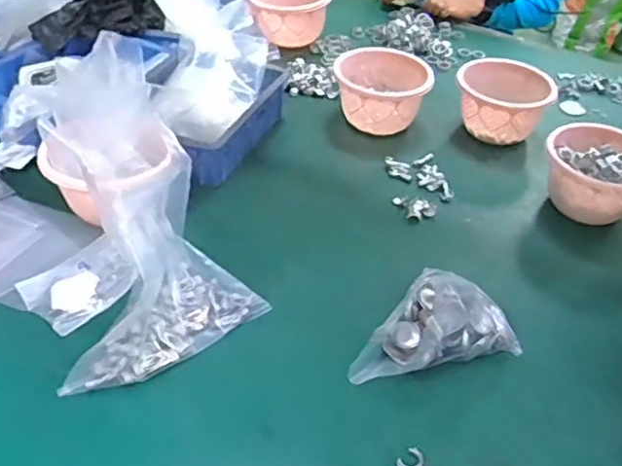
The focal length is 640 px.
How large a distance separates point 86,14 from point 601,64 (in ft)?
3.16

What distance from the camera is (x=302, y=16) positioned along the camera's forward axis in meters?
1.18

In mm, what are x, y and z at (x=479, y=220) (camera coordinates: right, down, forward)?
(229, -17, 852)

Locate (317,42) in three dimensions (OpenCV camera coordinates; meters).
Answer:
(0.015, -0.370, 1.251)

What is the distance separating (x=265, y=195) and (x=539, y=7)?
3.188 ft

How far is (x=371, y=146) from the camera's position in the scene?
985 millimetres

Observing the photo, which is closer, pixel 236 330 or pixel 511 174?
pixel 236 330

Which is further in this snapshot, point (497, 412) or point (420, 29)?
point (420, 29)

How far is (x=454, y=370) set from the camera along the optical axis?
65.3 centimetres

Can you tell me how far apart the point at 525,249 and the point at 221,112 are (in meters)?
0.47

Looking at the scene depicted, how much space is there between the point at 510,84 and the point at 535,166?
16.3 cm

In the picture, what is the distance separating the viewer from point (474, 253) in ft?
2.63

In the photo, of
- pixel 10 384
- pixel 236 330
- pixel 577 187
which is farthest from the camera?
pixel 577 187

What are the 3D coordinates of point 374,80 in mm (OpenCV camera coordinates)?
(112, -266, 1113)

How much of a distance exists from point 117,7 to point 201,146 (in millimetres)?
365

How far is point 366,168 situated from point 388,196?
0.240 ft

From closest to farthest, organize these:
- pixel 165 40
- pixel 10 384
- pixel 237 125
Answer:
pixel 10 384 < pixel 237 125 < pixel 165 40

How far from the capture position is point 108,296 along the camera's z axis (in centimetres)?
63.8

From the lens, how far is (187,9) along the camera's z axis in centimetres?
119.9

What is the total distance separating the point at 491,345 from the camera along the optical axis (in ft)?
2.12

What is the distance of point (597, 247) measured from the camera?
0.82m

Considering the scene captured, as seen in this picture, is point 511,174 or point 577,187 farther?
point 511,174

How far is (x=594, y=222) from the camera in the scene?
2.733 feet
